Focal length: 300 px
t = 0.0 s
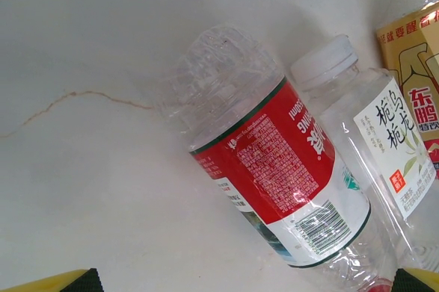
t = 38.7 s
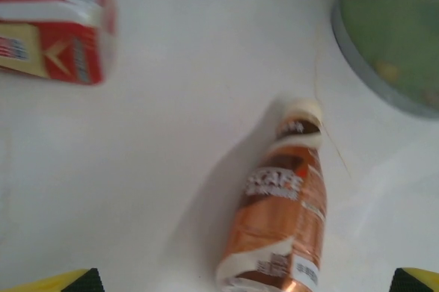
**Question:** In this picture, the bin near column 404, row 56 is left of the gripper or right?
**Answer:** right

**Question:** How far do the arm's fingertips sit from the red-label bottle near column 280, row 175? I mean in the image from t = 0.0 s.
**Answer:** around 61 millimeters

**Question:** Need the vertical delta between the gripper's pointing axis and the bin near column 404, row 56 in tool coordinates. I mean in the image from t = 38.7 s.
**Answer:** up 52 millimeters

